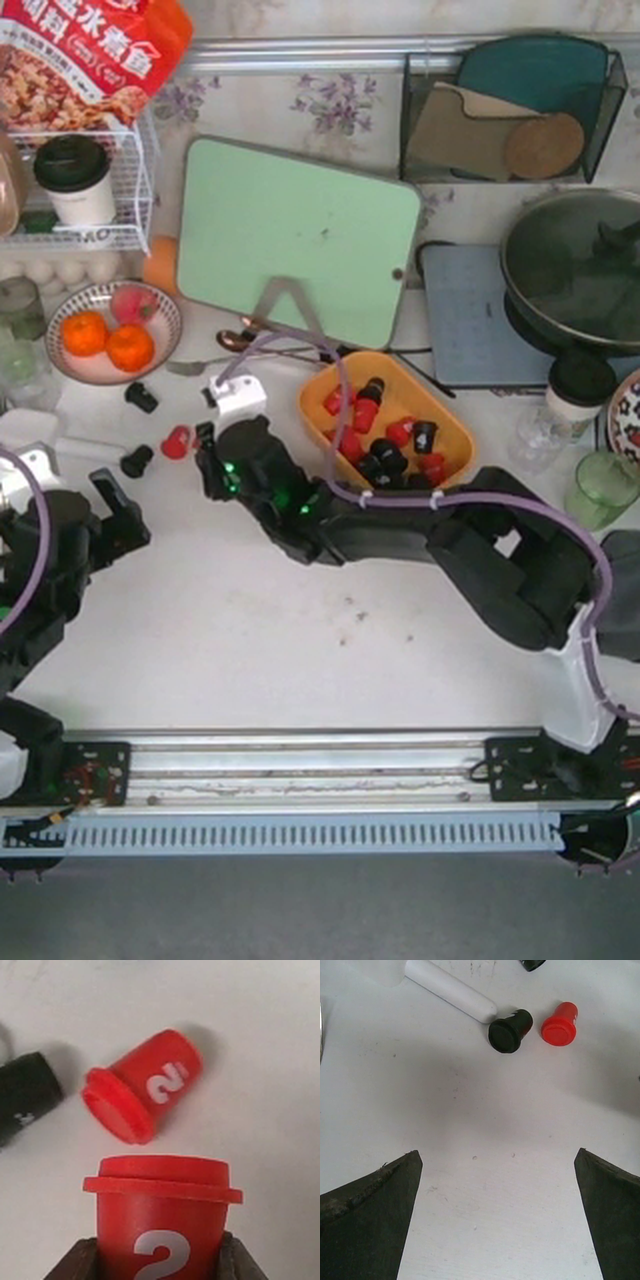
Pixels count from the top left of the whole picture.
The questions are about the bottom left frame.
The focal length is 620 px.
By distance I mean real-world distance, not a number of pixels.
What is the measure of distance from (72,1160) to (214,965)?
0.360ft

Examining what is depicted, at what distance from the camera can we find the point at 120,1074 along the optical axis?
23.5 cm

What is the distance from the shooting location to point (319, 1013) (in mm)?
265

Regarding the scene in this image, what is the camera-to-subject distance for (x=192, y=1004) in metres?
0.279

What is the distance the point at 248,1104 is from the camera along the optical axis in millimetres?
253

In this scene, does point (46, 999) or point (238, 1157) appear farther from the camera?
point (46, 999)

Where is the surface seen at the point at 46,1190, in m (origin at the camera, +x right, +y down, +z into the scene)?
(-0.048, 0.030, 0.254)

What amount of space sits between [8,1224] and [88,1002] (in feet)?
0.357

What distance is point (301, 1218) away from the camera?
22.9 centimetres

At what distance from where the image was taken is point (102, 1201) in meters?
0.132

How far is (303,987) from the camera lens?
27.2 centimetres

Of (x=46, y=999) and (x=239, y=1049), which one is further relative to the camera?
(x=46, y=999)

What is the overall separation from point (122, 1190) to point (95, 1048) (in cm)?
16.2

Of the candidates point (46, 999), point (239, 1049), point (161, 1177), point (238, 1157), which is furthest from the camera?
point (46, 999)

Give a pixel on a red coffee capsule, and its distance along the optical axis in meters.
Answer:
(155, 1251), 0.125 meters

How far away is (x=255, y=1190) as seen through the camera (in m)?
0.237

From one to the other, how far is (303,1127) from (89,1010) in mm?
113

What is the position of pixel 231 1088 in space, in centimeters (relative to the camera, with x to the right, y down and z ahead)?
(3.0, -1.2, 25.8)
